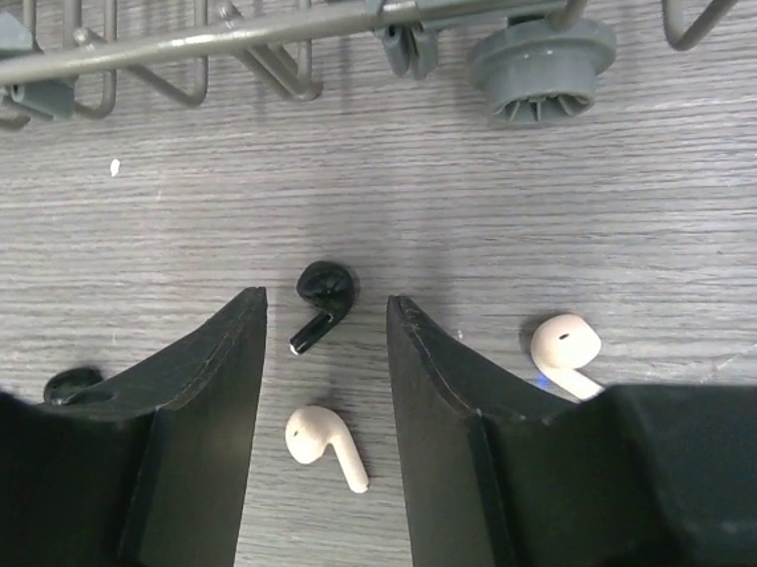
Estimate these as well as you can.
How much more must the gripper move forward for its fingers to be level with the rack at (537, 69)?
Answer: 1.1 inches
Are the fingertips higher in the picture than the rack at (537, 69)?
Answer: Nope
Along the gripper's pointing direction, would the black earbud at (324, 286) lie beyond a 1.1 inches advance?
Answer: Nope
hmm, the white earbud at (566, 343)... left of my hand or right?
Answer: Right
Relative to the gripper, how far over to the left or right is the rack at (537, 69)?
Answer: 2.0 inches right
